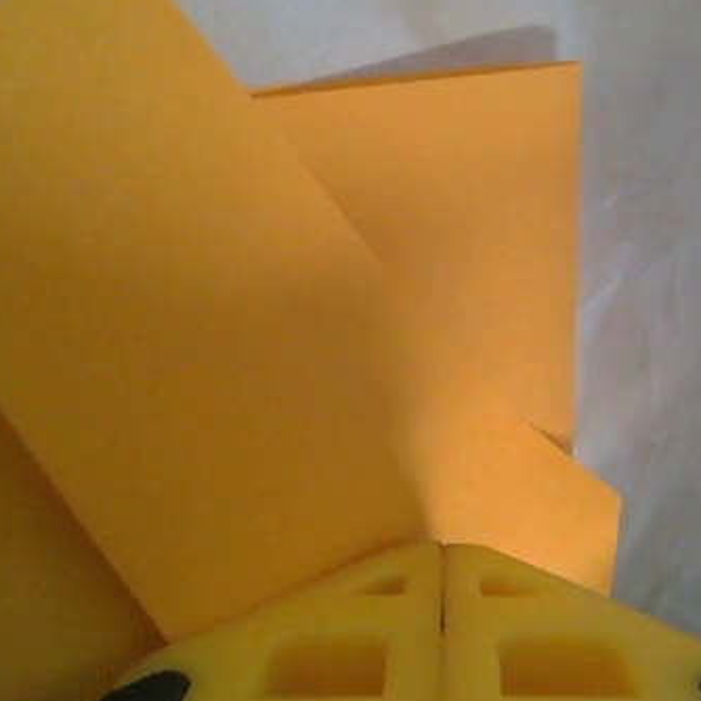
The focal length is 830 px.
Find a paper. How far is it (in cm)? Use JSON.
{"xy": [223, 383], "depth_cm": 7.0}
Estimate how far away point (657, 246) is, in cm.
12.8
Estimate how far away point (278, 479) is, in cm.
7.6
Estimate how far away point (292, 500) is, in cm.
7.8
